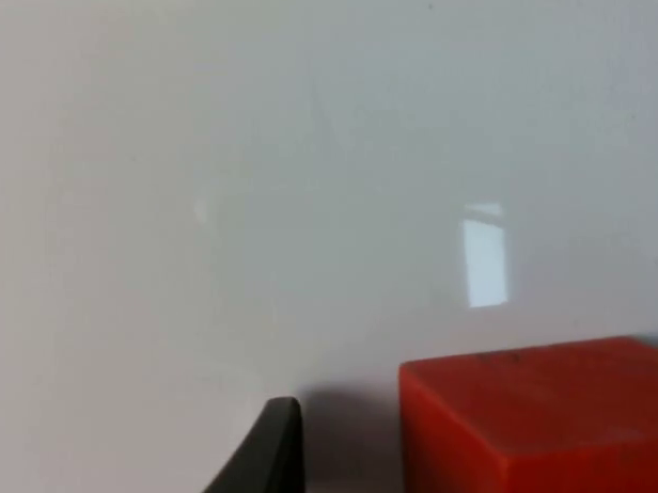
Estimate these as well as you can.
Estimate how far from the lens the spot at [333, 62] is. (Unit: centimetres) 12.8 centimetres
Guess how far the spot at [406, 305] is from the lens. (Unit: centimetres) 12.8 centimetres
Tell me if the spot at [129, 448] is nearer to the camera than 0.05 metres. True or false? False
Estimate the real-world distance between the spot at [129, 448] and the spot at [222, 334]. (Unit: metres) 0.029 metres
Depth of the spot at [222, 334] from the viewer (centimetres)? 12.6 centimetres
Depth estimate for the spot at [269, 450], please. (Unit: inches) 3.5 inches
